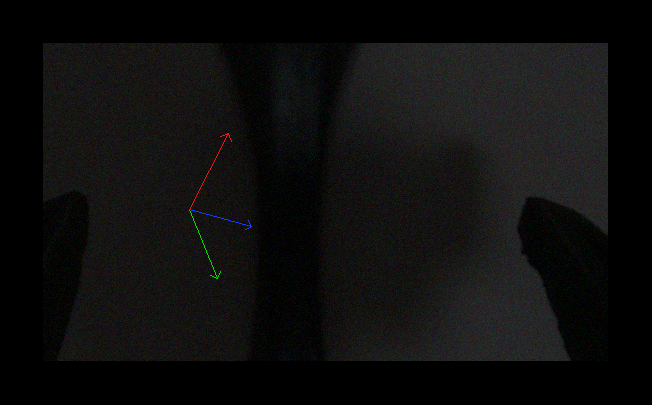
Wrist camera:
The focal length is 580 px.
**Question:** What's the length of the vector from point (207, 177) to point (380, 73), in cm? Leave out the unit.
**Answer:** 5.5

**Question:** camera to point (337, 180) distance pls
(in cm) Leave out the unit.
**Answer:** 16.0

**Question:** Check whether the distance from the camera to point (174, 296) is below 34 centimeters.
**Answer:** yes

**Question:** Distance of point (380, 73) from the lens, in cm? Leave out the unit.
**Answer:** 16.1

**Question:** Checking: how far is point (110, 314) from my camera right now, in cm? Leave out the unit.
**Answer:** 15.2

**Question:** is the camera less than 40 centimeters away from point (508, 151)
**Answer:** yes

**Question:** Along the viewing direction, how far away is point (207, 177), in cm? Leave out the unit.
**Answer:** 15.4

